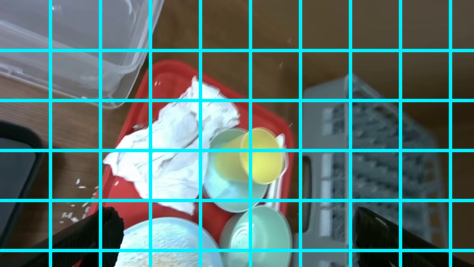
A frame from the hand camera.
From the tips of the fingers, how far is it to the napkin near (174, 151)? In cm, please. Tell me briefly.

25.1 centimetres in a straight line.

